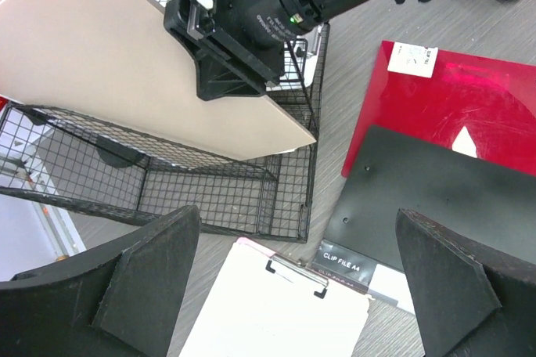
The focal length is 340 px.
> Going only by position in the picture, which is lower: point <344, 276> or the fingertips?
Point <344, 276>.
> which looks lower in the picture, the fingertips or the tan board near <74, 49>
The fingertips.
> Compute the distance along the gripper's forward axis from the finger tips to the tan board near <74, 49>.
15.7 cm.
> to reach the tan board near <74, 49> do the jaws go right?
No.
